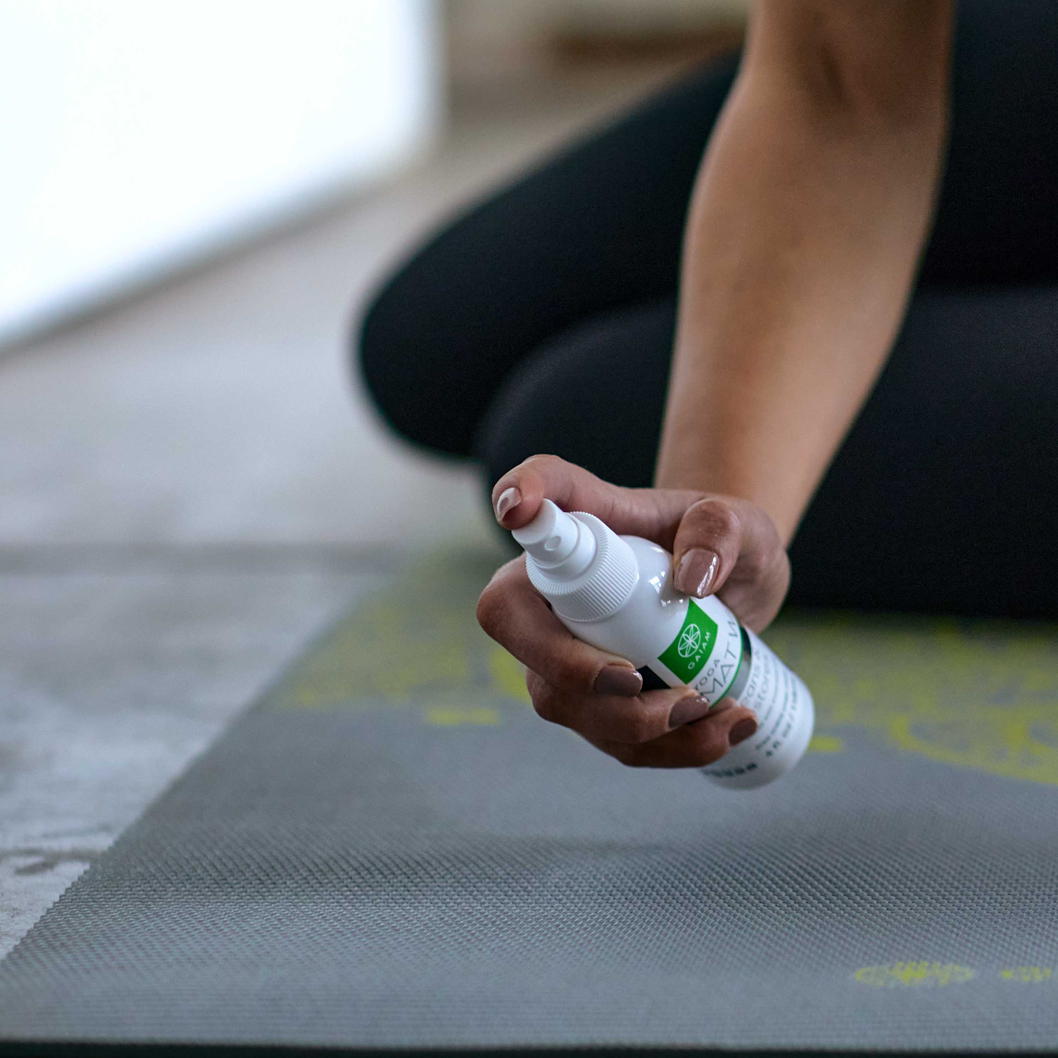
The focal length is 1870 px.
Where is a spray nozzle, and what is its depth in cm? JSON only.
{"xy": [577, 563], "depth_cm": 61.6}
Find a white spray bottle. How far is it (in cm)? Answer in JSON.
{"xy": [669, 635], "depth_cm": 63.2}
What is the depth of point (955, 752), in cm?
80.3
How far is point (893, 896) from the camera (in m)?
0.684
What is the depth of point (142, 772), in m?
0.814
